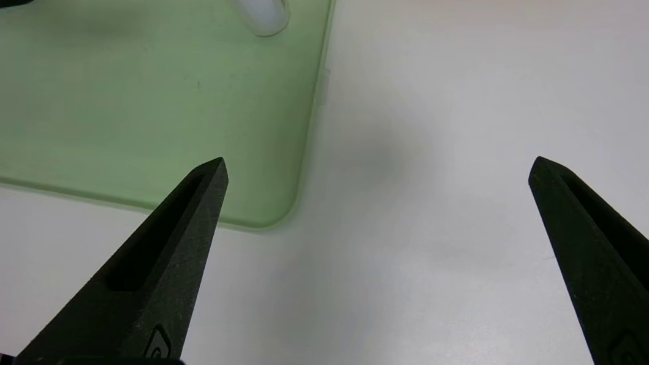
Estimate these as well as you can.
<question>I'd like the distance from the camera to point (145, 149).
A. 351 millimeters
B. 161 millimeters</question>
<answer>A</answer>
<question>Give me the direct distance from point (136, 217) to point (145, 149).
A. 115 millimeters
B. 59 millimeters</question>
<answer>B</answer>
<question>Compute the depth of point (445, 35) in camera coordinates.
A. 116 millimeters
B. 320 millimeters
C. 192 millimeters</question>
<answer>B</answer>
<question>Work out which of point (458, 270) and point (136, 217) is closer to the camera.
A. point (136, 217)
B. point (458, 270)</question>
<answer>B</answer>
